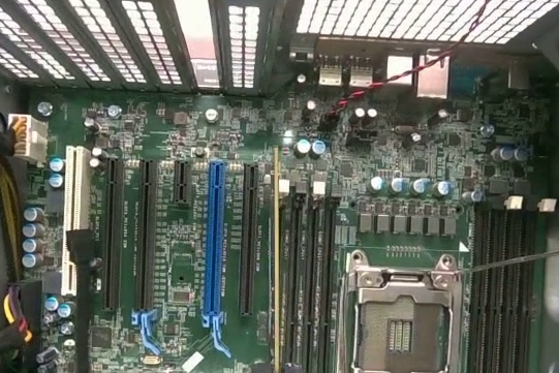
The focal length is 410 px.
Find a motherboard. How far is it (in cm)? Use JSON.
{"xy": [402, 191], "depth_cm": 25.2}
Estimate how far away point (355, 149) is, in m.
0.251
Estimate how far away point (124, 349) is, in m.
0.250
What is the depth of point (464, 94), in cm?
25.2
